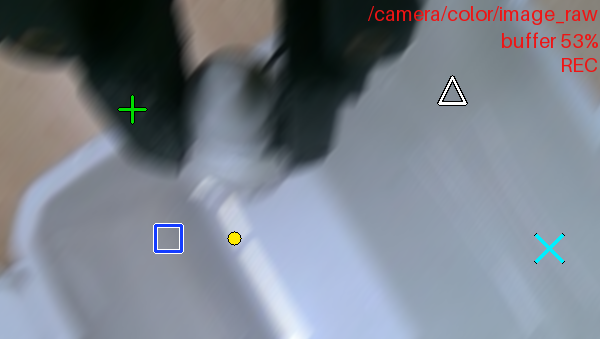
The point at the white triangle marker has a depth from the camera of 28.4 centimeters.
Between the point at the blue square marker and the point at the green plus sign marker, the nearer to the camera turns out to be the point at the green plus sign marker.
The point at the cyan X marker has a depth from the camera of 27.9 centimeters.
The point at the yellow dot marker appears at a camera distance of 28.7 centimeters.
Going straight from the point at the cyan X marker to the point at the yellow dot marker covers 17.0 centimeters.
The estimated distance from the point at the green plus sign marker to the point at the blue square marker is 21.5 centimeters.
